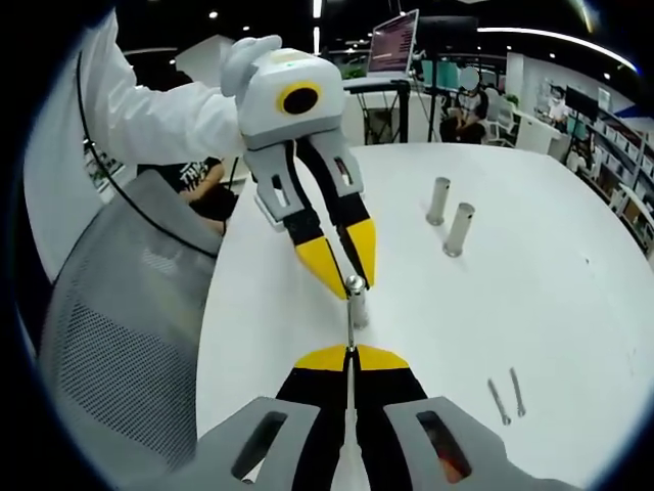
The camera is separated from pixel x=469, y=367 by 0.147 m.
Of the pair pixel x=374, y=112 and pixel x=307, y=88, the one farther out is pixel x=374, y=112.
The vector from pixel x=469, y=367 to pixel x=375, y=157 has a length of 0.436 m.
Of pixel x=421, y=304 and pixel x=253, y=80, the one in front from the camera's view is pixel x=253, y=80.
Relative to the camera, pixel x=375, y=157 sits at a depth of 0.449 m.
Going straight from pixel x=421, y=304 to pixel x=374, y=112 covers 2.020 m.
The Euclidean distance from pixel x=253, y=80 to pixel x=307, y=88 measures 0.032 m.
